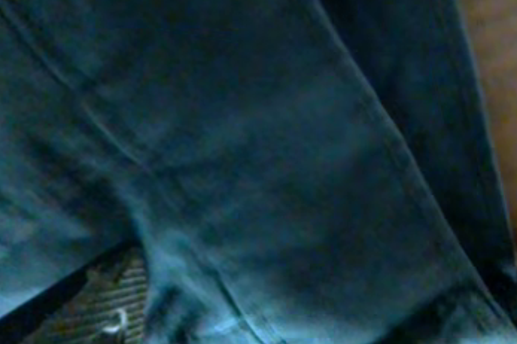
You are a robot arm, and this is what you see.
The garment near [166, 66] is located 51 mm from the end effector's fingertips.
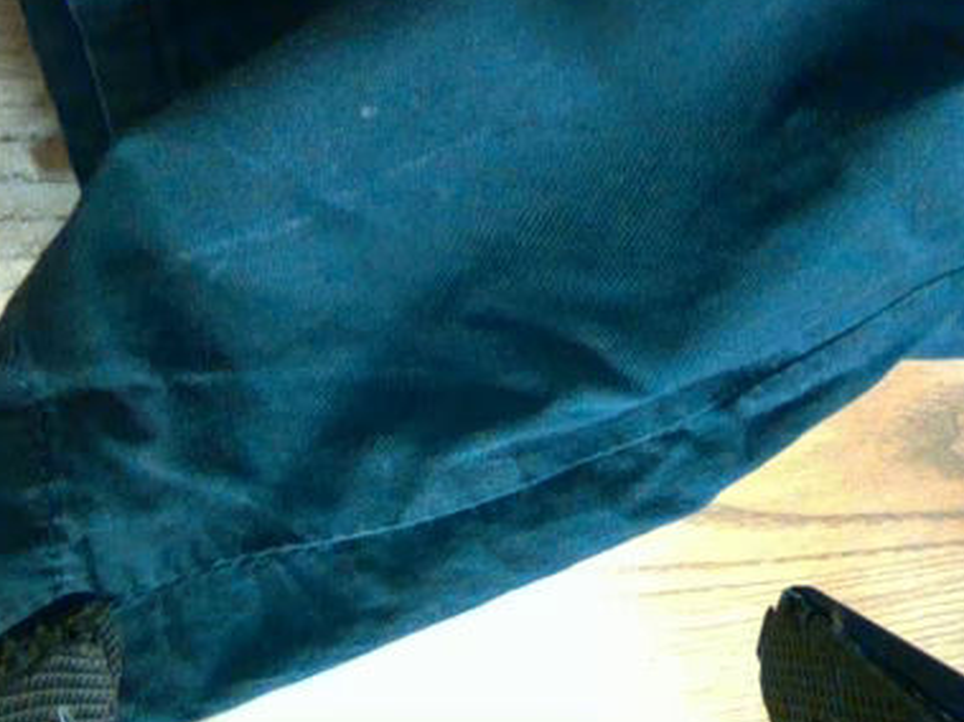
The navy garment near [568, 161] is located 75 mm from the end effector's fingertips.
